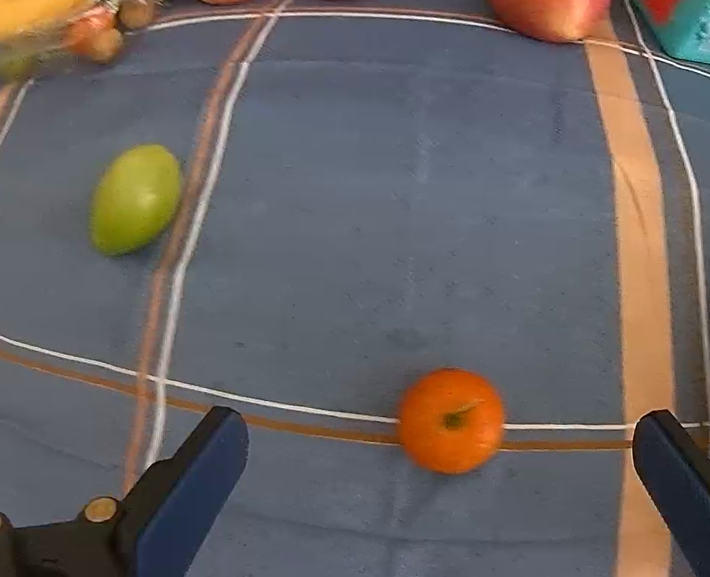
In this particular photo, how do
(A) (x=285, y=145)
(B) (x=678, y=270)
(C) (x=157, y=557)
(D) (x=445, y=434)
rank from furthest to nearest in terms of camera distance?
(A) (x=285, y=145) → (B) (x=678, y=270) → (D) (x=445, y=434) → (C) (x=157, y=557)

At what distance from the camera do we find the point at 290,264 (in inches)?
7.44

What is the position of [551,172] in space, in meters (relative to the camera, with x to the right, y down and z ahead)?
(0.086, -0.052, 0.188)

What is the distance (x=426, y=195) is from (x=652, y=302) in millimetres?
108

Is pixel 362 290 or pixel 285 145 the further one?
pixel 285 145

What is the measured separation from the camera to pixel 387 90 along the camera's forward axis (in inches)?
8.40

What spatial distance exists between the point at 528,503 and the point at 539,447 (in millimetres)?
22

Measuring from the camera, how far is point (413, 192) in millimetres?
193

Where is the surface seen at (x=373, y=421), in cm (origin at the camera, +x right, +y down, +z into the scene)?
(0.6, 4.9, 16.5)

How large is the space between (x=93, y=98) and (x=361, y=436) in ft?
0.82

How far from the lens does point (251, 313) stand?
0.603 ft

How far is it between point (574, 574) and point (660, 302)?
11.8cm

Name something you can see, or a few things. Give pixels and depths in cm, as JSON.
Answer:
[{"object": "teal box", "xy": [709, 2], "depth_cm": 16.8}, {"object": "loose tangerine", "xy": [451, 421], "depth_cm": 13.8}]

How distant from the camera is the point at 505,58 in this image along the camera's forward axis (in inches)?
8.51

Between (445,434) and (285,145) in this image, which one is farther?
(285,145)

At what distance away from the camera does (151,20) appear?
261 mm

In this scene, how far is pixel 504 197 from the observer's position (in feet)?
0.61

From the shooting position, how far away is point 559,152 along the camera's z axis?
7.53 inches
